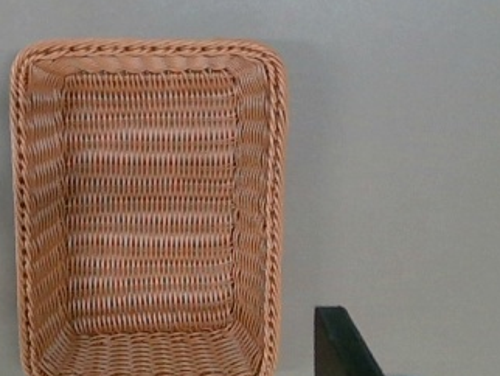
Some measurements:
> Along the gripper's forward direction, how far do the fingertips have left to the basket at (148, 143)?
Roughly 428 mm.
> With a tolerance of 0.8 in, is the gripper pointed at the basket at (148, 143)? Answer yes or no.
No.
